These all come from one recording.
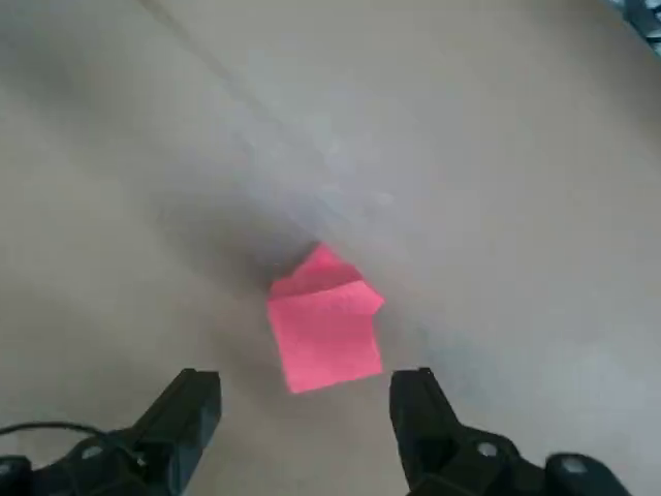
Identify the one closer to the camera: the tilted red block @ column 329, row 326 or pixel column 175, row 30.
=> The tilted red block @ column 329, row 326
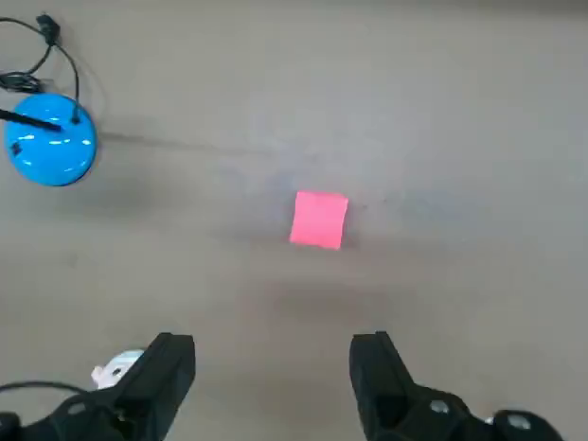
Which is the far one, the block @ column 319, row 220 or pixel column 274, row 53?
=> Pixel column 274, row 53
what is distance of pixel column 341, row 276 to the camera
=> About 0.552 meters
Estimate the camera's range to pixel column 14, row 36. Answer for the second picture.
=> About 0.555 meters
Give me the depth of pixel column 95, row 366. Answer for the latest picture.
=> About 0.594 meters
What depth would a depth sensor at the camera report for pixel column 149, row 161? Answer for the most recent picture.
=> About 0.557 meters
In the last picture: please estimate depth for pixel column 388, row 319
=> About 0.553 meters
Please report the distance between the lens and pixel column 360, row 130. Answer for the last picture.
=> About 0.530 meters
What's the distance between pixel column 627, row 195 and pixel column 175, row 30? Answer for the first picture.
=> About 0.420 meters
